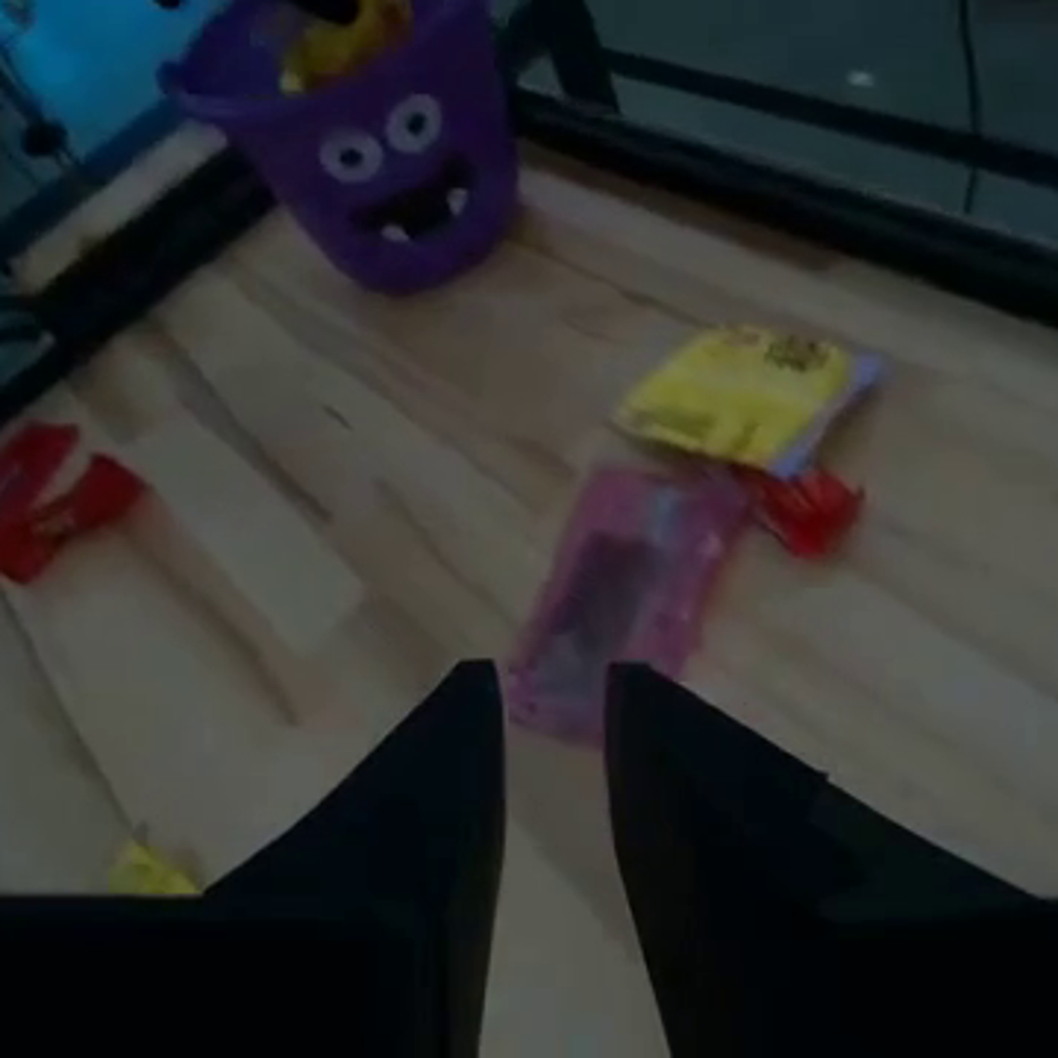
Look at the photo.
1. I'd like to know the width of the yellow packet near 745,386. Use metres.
0.075 metres
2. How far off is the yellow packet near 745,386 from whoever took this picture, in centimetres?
37.3 centimetres
